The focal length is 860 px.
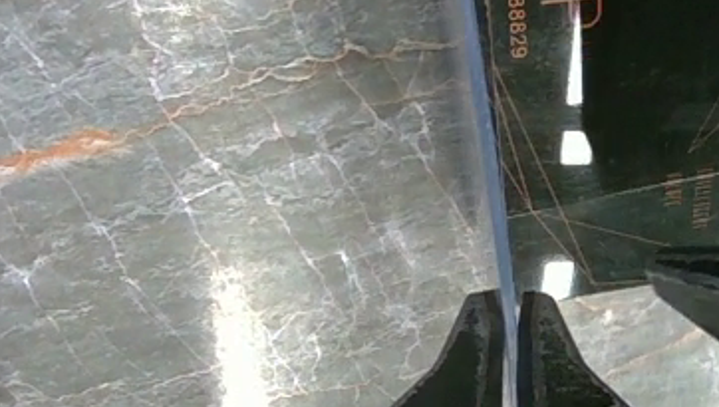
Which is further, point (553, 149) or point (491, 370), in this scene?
point (553, 149)

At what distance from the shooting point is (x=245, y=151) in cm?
18.4

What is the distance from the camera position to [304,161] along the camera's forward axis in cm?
18.5

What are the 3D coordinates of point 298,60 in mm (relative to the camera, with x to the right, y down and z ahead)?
(-11, -28, 172)

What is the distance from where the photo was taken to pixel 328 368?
222 mm

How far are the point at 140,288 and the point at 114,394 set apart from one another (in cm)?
3.5

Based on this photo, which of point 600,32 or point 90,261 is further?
point 90,261

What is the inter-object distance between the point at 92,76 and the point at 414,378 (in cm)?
10.7

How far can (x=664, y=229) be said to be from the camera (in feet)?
0.582

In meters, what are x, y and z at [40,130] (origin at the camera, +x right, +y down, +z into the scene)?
(-0.060, -0.014, 0.179)

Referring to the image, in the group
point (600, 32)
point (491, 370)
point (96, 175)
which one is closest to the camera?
point (491, 370)

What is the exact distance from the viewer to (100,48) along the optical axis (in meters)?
0.170

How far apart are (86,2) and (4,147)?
0.036m

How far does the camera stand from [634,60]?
14.7 cm

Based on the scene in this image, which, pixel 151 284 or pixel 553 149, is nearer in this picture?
pixel 553 149

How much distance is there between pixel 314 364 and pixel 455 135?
7.3 centimetres

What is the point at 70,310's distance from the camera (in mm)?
207

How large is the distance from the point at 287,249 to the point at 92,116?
0.049 meters

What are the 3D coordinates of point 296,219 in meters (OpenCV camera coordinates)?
(-0.013, 0.004, 0.194)

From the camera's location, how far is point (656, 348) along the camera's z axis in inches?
8.79

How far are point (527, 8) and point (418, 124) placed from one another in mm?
47

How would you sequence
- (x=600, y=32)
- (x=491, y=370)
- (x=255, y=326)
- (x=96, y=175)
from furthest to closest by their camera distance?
1. (x=255, y=326)
2. (x=96, y=175)
3. (x=600, y=32)
4. (x=491, y=370)

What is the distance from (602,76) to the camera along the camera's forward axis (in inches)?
5.82
